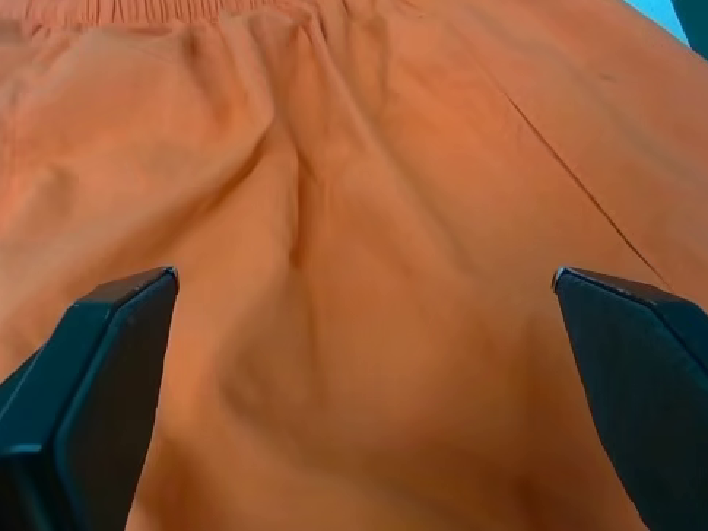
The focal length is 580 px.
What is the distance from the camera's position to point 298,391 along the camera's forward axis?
0.425ft

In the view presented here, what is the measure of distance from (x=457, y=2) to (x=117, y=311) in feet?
0.551

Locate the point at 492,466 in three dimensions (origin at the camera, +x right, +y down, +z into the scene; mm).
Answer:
(29, 43, 125)

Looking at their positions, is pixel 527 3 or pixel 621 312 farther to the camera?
pixel 527 3

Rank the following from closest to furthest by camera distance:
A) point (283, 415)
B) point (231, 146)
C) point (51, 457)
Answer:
point (51, 457) → point (283, 415) → point (231, 146)

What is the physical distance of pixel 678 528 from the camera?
0.255 ft

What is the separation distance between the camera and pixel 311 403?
128mm

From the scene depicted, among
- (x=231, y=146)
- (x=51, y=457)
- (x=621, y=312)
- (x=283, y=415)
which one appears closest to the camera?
(x=51, y=457)

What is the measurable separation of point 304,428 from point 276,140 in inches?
3.21

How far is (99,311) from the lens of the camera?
0.248 feet

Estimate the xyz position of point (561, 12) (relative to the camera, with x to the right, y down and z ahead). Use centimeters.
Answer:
(6.6, -8.1, 18.7)

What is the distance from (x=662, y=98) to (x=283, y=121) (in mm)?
107

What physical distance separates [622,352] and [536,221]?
0.068m

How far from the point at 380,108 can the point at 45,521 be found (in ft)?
0.462

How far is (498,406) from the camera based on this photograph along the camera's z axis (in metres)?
0.133

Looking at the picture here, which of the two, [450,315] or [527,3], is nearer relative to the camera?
[450,315]

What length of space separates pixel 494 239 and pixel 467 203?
0.043 ft

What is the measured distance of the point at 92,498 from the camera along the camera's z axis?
0.219ft

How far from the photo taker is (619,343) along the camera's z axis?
0.293ft

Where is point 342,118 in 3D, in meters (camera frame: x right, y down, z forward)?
(-0.004, -0.043, 0.169)

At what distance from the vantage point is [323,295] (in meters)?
0.145

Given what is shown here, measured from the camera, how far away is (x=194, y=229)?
0.151m

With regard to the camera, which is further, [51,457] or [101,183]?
[101,183]
